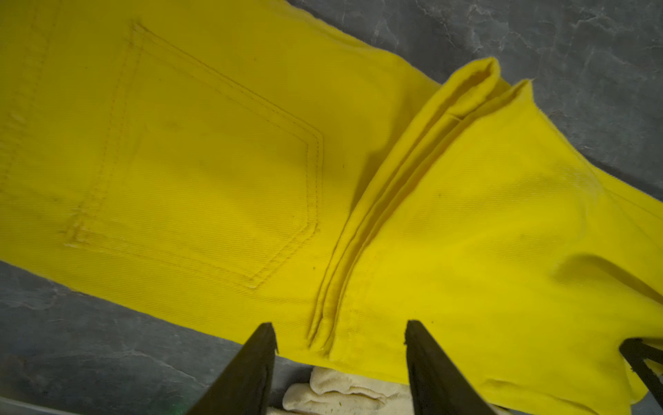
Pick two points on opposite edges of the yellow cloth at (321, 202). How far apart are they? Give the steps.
Actual size ≈ 21.6 cm
Edges: (280, 352), (366, 45)
Size in the image = sqrt((366 - 280)^2 + (352 - 45)^2) = 319 px
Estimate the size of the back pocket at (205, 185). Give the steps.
Actual size ≈ 12.0 cm
Edges: (180, 267), (238, 84)
Size in the image = sqrt((238 - 180)^2 + (267 - 84)^2) = 192 px
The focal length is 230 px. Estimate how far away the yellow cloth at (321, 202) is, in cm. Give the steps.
Depth = focal length * actual size / size in the image = 230 * 21.6 / 319 = 15.6 cm
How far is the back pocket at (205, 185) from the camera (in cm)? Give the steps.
Depth = focal length * actual size / size in the image = 230 * 12.0 / 192 = 14.4 cm
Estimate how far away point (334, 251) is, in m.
0.17
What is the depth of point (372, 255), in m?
0.16
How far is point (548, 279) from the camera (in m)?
0.19
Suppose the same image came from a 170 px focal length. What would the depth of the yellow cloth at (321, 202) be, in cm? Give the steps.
Depth = focal length * actual size / size in the image = 170 * 21.6 / 319 = 11.5 cm
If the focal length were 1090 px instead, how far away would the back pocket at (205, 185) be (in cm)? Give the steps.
Depth = focal length * actual size / size in the image = 1090 * 12.0 / 192 = 68.1 cm
